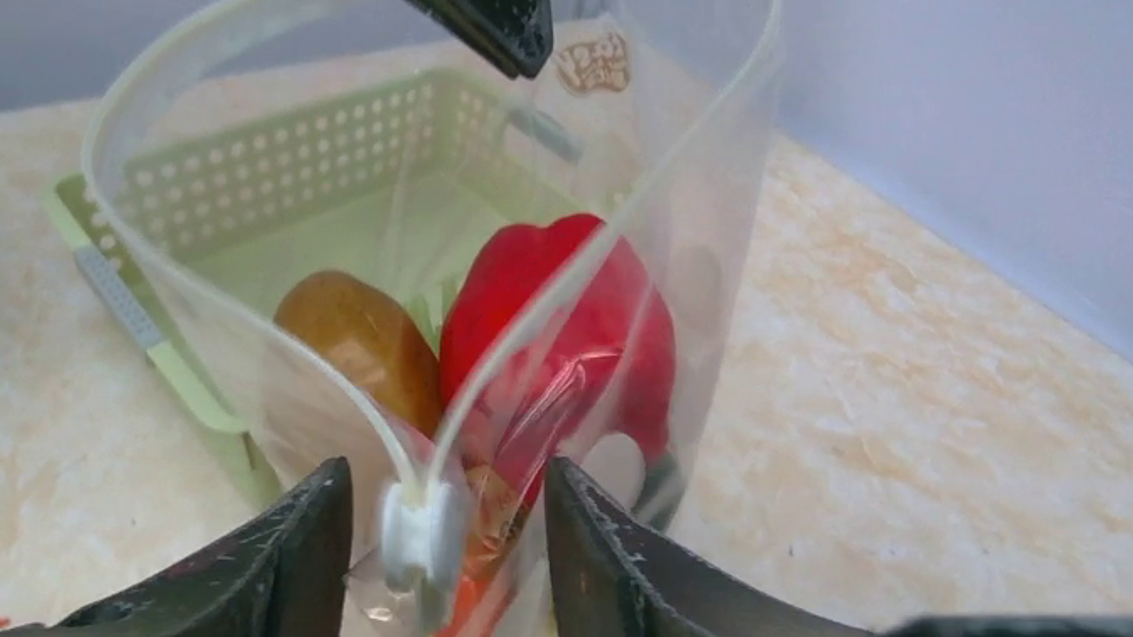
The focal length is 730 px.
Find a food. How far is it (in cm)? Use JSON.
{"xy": [336, 312], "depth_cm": 21.3}
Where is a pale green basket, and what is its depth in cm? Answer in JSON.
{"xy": [262, 199], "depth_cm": 46.8}
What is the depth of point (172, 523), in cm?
34.7
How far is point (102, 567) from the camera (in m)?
0.329
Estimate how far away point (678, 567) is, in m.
0.094
